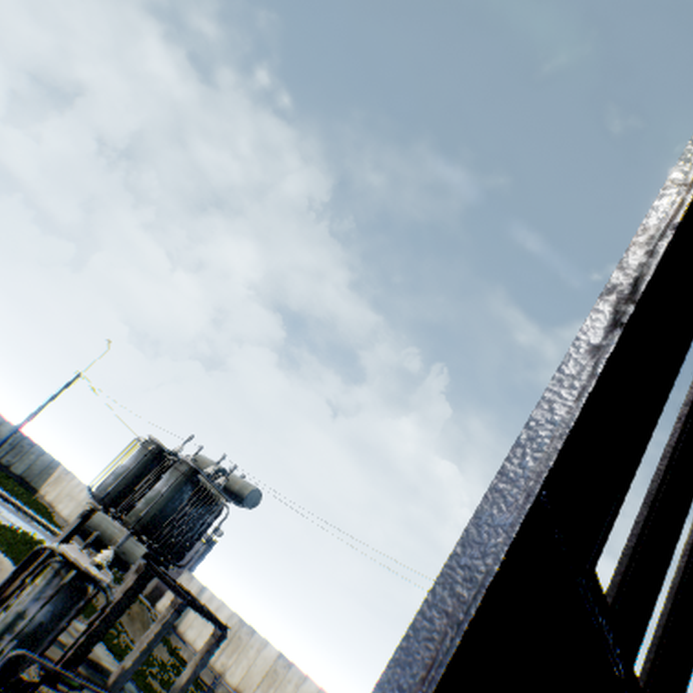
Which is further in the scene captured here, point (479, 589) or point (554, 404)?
point (554, 404)

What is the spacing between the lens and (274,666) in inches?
1472

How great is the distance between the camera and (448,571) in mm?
2527

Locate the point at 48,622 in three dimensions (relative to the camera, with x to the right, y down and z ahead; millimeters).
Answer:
(-6524, 6071, 15153)

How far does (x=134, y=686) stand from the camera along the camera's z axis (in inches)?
997

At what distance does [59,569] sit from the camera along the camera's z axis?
15458mm

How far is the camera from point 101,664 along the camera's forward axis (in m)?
24.6

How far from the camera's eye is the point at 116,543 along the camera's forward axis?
18.2 metres

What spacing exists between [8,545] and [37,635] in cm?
1651

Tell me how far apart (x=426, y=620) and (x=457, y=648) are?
163 millimetres

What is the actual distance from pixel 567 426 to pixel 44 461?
65.4 m

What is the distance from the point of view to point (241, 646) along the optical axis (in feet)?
129

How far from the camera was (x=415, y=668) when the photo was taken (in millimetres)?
2342

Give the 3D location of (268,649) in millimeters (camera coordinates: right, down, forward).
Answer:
(-4125, 17679, 38265)

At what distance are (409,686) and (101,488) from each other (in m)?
23.0

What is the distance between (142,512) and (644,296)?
2093cm

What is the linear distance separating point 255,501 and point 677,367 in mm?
21510

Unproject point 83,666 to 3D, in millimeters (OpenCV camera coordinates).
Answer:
(-8558, 10552, 22647)

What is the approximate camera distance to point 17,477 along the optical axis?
59.6 m
